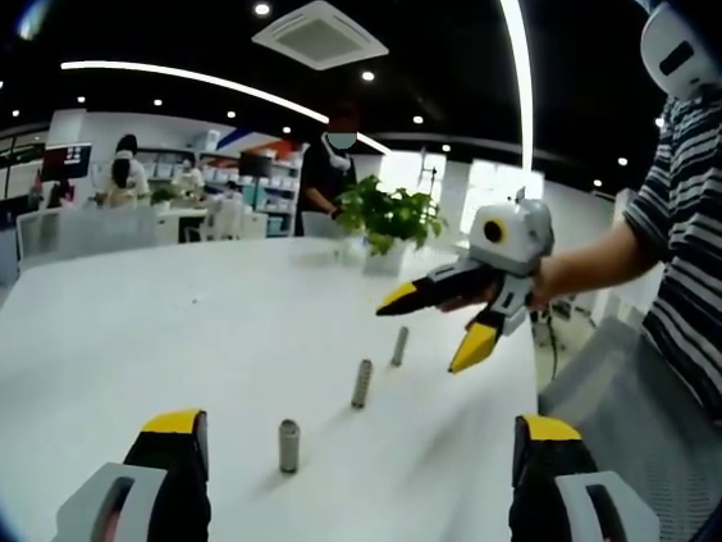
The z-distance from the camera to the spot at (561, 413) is 26.4 cm.
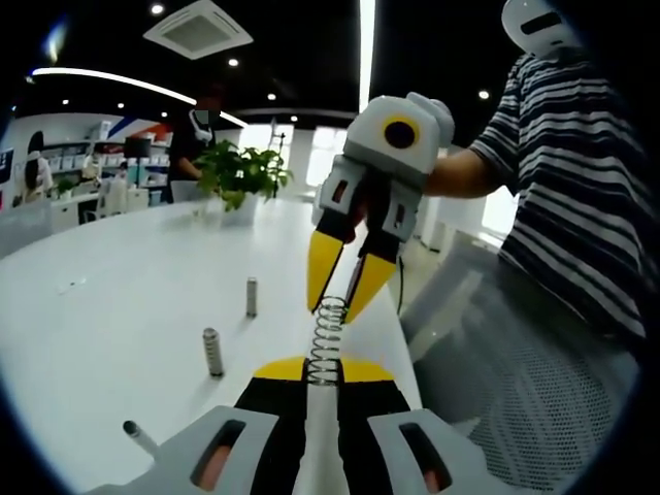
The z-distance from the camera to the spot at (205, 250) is 49.6 cm.
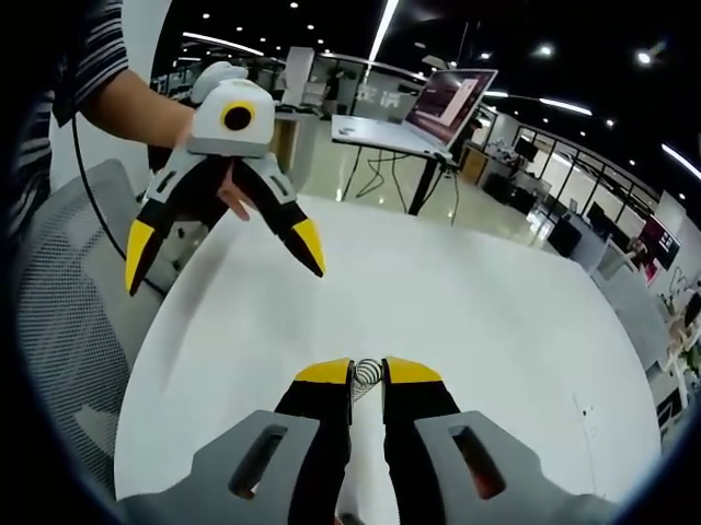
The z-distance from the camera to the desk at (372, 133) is 46.3 cm.
